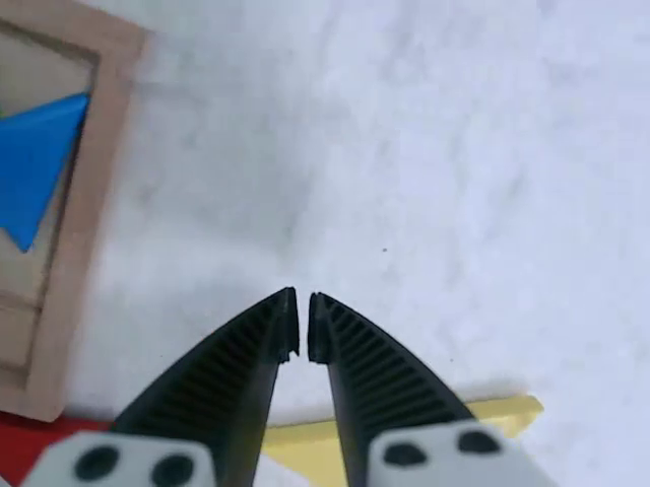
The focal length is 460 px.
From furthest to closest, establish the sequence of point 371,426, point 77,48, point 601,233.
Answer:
point 601,233 → point 77,48 → point 371,426

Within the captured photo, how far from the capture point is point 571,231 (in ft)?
0.459

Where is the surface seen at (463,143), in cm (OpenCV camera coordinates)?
(3.7, -2.9, 13.3)

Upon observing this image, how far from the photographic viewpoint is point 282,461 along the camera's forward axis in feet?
0.523

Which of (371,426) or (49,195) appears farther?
(49,195)

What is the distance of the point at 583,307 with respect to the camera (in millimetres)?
147

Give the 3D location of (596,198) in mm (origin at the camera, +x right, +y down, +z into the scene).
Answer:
(78, -14, 137)

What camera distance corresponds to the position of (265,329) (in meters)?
0.111

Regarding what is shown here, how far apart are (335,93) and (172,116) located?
46 millimetres

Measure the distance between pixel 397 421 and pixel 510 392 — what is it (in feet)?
0.290

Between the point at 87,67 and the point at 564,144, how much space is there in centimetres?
13.4

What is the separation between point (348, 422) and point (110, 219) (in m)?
0.094

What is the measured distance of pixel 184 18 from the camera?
12.2cm

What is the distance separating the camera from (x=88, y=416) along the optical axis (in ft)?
0.514

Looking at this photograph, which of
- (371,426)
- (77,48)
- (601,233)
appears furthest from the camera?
(601,233)

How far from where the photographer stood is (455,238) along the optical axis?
14.0 centimetres

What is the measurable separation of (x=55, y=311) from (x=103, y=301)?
1.5 centimetres

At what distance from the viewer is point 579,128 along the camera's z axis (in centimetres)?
13.2

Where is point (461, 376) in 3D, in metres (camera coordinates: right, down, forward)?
(0.042, 0.045, 0.154)

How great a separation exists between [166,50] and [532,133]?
105mm

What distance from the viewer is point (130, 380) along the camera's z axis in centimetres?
15.3

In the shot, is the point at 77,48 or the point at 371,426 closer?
the point at 371,426
